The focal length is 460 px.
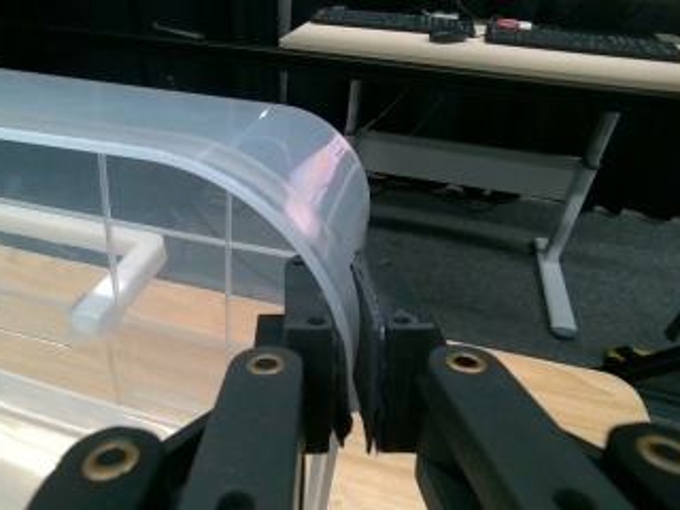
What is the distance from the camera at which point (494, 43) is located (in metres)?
1.127

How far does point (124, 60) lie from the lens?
4.445 feet

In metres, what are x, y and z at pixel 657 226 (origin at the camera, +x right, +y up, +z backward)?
(1.298, 0.118, -2.001)

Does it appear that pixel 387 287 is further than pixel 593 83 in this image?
No

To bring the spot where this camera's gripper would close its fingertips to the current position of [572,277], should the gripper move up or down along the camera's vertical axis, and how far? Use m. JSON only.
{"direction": "down", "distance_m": 0.069}

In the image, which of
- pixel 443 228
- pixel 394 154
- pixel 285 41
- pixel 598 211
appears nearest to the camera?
pixel 285 41

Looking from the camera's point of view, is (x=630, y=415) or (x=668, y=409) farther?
(x=668, y=409)

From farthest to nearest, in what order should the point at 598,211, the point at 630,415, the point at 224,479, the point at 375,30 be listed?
the point at 598,211 > the point at 375,30 > the point at 630,415 > the point at 224,479

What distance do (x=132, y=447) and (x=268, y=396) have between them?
0.71 inches

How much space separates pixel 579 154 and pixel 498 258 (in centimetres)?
44.1

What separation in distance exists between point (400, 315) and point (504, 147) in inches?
64.99

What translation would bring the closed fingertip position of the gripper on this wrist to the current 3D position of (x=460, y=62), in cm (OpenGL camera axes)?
(25.0, 41.2, -87.6)

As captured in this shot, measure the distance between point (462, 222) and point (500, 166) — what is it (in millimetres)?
358

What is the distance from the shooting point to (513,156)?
1561mm

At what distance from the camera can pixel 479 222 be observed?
1.913m

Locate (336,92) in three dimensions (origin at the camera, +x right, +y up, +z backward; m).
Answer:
(-0.017, 0.679, -1.932)

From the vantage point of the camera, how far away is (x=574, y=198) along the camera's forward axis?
154.6 centimetres

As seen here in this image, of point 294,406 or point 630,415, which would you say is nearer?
point 294,406

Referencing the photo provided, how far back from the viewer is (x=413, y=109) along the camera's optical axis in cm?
172.3

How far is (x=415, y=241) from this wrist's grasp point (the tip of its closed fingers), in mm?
1677

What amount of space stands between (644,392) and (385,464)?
1.190 m

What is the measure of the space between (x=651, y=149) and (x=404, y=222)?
0.960 metres

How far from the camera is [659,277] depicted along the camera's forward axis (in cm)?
171.3

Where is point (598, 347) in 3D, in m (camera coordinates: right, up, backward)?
(0.745, -0.269, -1.399)

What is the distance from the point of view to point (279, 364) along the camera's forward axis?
6.9cm

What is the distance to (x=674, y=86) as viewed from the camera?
0.942 metres

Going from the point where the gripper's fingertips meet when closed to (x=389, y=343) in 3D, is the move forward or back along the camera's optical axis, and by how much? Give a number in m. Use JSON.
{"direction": "back", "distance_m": 0.036}
